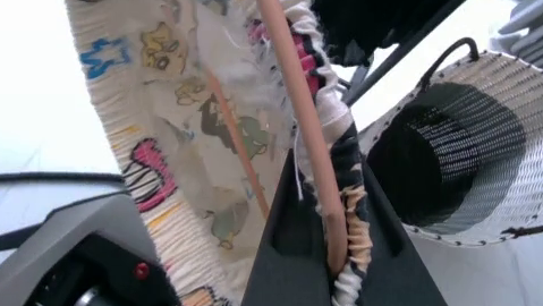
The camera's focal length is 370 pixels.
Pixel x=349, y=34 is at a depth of 69.3 centimetres.
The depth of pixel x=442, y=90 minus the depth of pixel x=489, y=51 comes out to 16.9 centimetres.
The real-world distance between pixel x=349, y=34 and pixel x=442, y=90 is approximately 33.8 centimetres.
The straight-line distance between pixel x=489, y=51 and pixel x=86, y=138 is 101.7 centimetres.
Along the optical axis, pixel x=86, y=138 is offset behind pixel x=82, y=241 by 27.8 centimetres.
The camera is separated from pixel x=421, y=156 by 113.9 centimetres.
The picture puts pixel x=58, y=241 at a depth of 70.8 centimetres.
